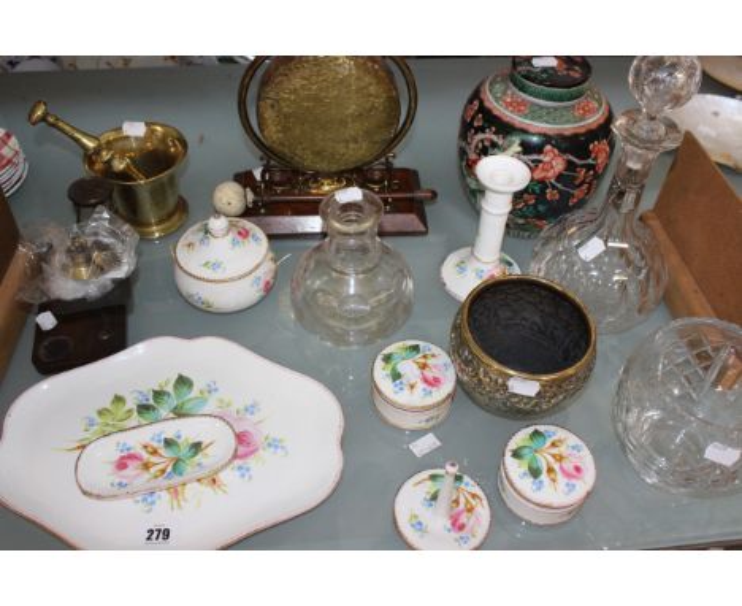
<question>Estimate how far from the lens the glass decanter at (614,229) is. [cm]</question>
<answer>Close to 106.1 cm.</answer>
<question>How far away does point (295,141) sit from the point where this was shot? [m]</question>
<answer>1.110 m from the camera.</answer>
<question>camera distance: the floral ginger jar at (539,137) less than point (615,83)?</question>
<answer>Yes</answer>
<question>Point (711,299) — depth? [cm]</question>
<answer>I'd estimate 104.5 cm.</answer>
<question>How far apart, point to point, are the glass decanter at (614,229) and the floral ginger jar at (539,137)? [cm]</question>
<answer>I'd say 11.4 cm.</answer>
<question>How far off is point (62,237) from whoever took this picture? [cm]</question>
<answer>That's 106.4 cm.</answer>
